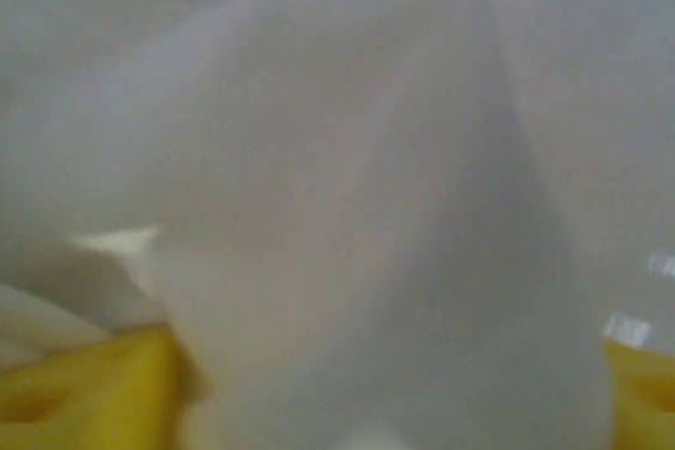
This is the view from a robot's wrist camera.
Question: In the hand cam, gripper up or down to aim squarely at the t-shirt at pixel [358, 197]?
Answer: Up

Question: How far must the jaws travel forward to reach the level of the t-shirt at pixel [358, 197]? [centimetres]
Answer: Approx. 1.4 centimetres

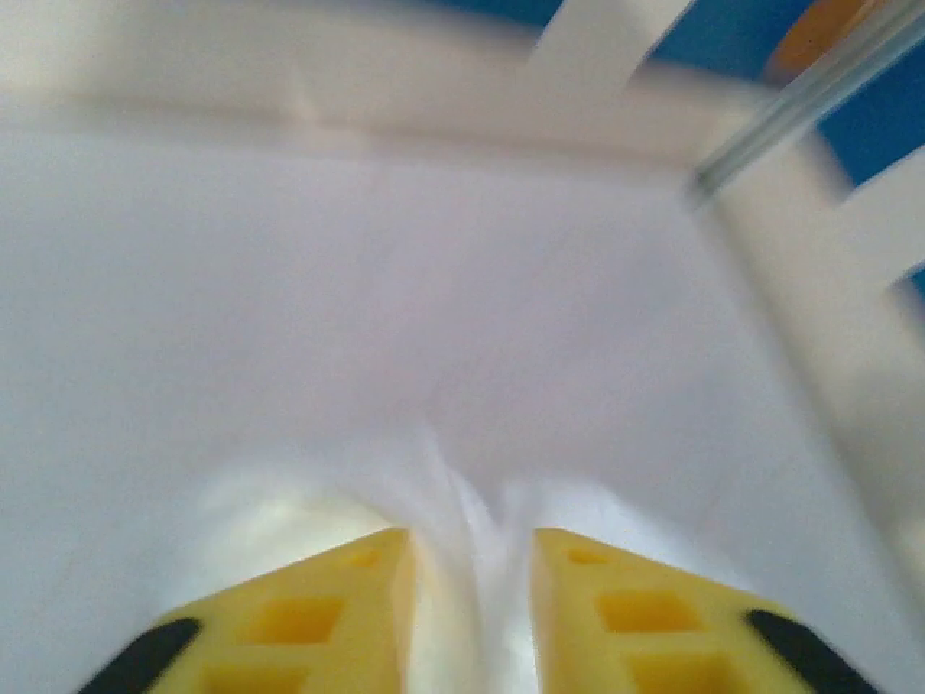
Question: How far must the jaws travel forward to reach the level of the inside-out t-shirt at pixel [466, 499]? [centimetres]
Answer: Approx. 24.8 centimetres

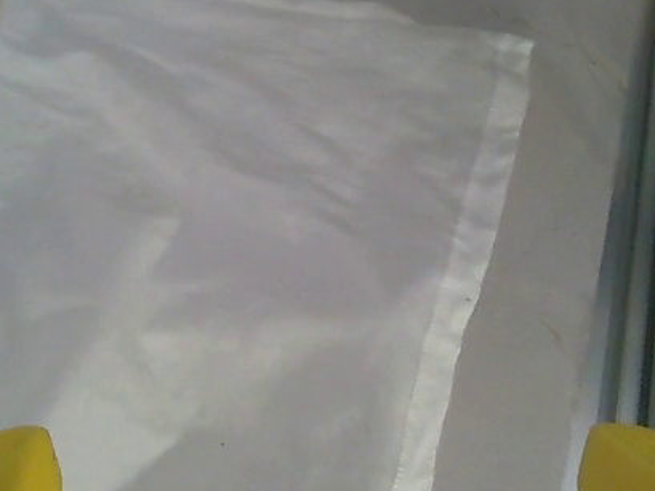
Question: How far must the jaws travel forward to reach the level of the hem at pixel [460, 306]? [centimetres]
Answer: Approx. 18.3 centimetres

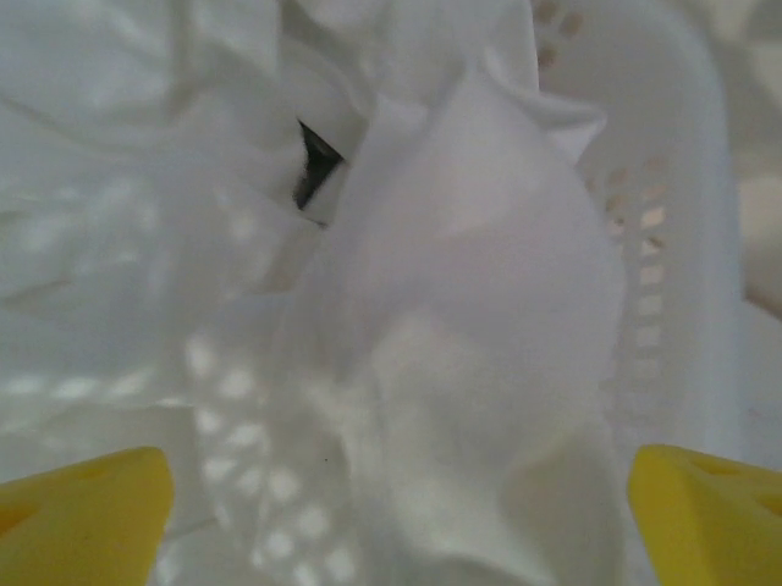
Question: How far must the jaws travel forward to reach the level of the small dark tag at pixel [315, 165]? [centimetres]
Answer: Approx. 12.8 centimetres

